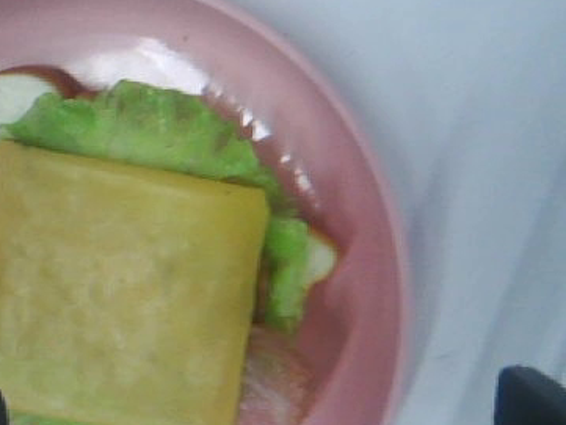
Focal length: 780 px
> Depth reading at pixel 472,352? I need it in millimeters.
266 millimetres
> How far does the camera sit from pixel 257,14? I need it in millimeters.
262 millimetres
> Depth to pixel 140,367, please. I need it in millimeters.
223 millimetres
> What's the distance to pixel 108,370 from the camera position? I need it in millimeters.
224 millimetres
